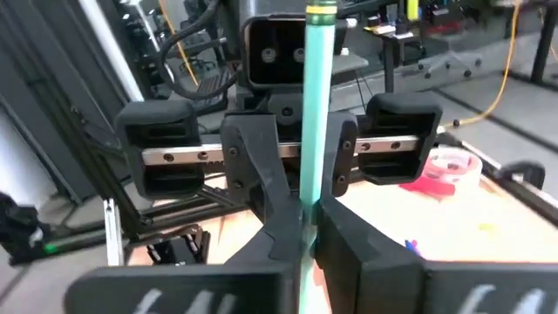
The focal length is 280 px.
- How far off is the spot at pixel (545,195) from whoever took this picture? Report lengths in metres. A rough figure will do. Tell me briefly.
- Depth: 0.5 metres.
- ok so the spot at pixel (479,71) and the spot at pixel (400,33), which one is further away from the camera in this shot
Tell me briefly.
- the spot at pixel (479,71)
- what is distance between the spot at pixel (479,71) and the spot at pixel (167,129)
Report lengths in metres. A rough figure will do. Tell me briefly.
- About 3.8 metres apart.
- Is the separation between the spot at pixel (438,238) and the camera under 0.21 metres? Yes or no?
- no
- In this picture, how far from the camera is the spot at pixel (11,119)? Report lengths in metres. A rough figure will do. Tell me briefly.
- 2.2 metres.
- What is the depth value of the spot at pixel (430,56)? Report lengths in metres. A rough figure will do. Tell me briefly.
- The spot at pixel (430,56) sits about 3.4 metres away.
- how far apart the spot at pixel (11,119) and the spot at pixel (430,56)
Report lengths in metres. A rough figure will do. Tell me briefly.
- Approximately 4.2 metres.
